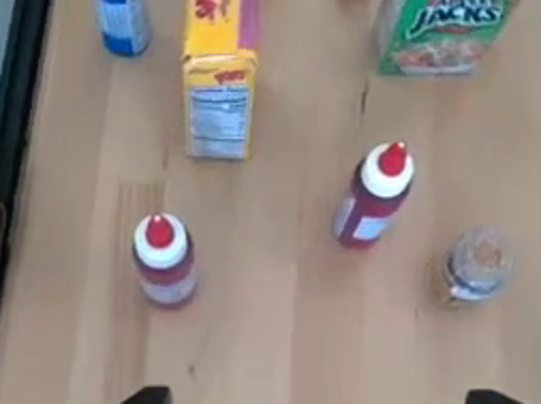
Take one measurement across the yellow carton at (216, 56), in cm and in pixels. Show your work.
Real size ≈ 3.9 cm
Opposite edges: (185, 55), (258, 59)
Size in pixels = √((258 − 185)² + (59 − 55)²) = 73 px
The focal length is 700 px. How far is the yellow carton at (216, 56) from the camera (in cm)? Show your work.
Distance from the camera = focal length × real size / size in pixels = 700 × 3.9 / 73 = 37.4 cm
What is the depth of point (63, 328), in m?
0.452
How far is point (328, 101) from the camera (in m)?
0.508
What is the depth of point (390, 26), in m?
0.475
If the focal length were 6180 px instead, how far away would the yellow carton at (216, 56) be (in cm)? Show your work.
Distance from the camera = focal length × real size / size in pixels = 6180 × 3.9 / 73 = 330.2 cm
